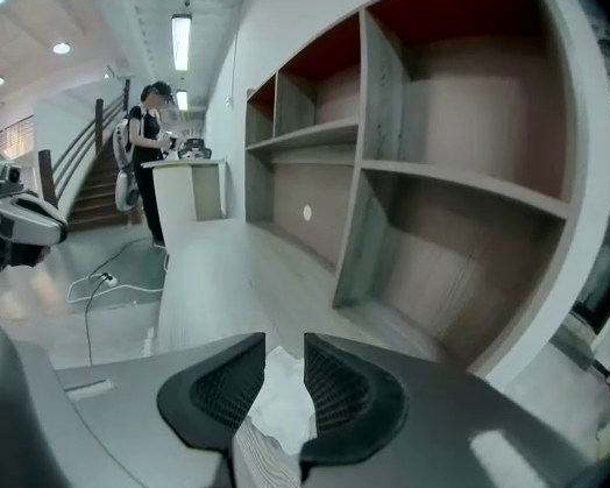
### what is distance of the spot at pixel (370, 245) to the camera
333 mm

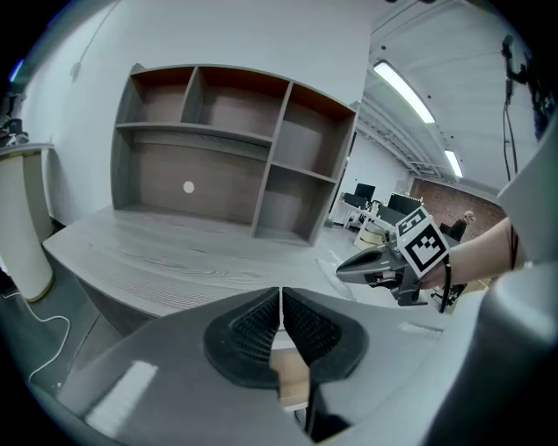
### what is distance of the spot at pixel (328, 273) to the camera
386 mm

